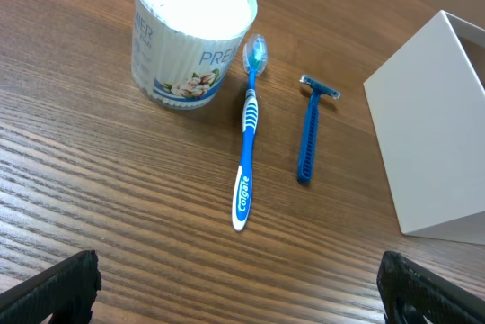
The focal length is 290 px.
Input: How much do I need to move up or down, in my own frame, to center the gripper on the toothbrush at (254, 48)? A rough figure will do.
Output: up by 2 in
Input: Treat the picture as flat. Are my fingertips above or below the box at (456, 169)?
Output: below
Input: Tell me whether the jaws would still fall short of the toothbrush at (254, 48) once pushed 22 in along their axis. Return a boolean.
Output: false
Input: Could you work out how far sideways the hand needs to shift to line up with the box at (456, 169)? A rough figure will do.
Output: right by 7 in
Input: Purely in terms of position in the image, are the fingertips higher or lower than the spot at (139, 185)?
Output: lower
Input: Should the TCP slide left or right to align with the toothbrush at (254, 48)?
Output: right
